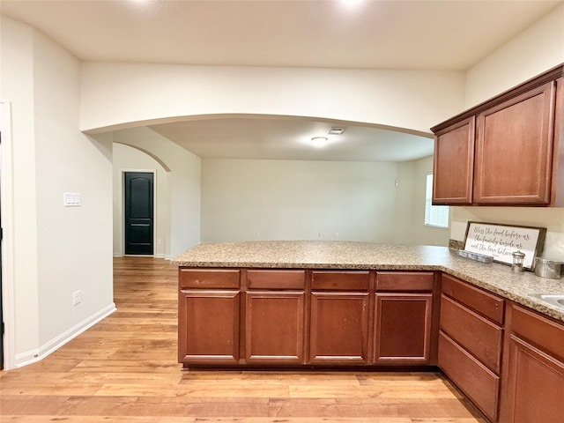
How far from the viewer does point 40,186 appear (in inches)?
85.8

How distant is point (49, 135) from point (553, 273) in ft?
12.7

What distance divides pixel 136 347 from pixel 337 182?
21.4ft

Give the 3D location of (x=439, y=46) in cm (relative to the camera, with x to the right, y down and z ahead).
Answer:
(130, -136, 221)

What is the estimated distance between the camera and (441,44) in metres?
2.19

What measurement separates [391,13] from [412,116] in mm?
1052

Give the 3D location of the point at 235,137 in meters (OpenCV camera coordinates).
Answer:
(-0.86, -1.38, 4.99)

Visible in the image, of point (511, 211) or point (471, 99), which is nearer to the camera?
point (511, 211)

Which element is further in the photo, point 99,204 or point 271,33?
point 99,204

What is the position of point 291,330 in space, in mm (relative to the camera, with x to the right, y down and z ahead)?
(71, 908, 2057)

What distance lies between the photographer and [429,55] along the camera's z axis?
235 centimetres

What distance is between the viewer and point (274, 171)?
306 inches

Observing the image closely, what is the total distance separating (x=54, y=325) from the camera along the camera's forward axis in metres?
2.35

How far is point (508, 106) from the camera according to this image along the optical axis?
177 cm

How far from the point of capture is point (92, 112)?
2604 mm

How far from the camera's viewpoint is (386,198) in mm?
7988

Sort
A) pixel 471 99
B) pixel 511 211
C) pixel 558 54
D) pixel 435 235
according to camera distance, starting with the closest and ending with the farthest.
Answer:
pixel 558 54 < pixel 511 211 < pixel 471 99 < pixel 435 235

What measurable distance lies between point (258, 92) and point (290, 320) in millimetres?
2075

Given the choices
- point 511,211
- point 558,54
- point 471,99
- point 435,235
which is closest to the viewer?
point 558,54

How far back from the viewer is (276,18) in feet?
6.28

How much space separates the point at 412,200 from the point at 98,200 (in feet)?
24.5

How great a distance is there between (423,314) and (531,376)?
754 mm
